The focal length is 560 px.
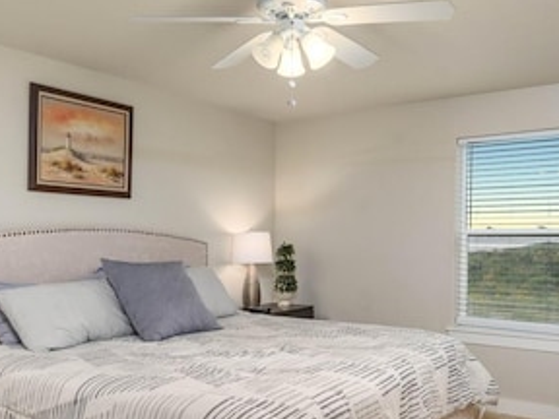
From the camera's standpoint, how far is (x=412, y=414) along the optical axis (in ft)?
8.11

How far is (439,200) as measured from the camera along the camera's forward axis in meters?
4.51

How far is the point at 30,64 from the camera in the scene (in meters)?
3.64

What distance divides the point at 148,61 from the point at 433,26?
181cm

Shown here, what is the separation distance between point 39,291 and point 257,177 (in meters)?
2.57

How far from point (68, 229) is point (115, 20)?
1398mm

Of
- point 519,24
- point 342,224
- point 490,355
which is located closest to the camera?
point 519,24

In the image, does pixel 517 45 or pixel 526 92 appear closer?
pixel 517 45

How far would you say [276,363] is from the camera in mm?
2493

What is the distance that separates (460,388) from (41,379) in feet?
6.85

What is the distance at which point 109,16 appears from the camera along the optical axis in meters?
3.03

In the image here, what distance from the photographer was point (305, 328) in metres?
3.49

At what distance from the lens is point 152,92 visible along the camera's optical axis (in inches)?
173

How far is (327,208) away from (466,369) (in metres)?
2.34

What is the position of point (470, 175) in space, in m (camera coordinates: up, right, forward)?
(0.27, 1.56, 4.50)

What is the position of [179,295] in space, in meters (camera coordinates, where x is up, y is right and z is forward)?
(-0.54, -0.60, 3.46)

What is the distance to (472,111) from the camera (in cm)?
439

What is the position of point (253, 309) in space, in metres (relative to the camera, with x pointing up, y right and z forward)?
(-0.87, -0.21, 4.79)

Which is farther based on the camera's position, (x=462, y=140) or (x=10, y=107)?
(x=462, y=140)

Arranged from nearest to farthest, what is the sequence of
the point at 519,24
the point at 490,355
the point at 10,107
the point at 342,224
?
the point at 519,24 → the point at 10,107 → the point at 490,355 → the point at 342,224

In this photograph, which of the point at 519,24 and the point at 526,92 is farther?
the point at 526,92

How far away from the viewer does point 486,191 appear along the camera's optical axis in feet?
14.5

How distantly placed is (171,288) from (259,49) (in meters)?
1.59
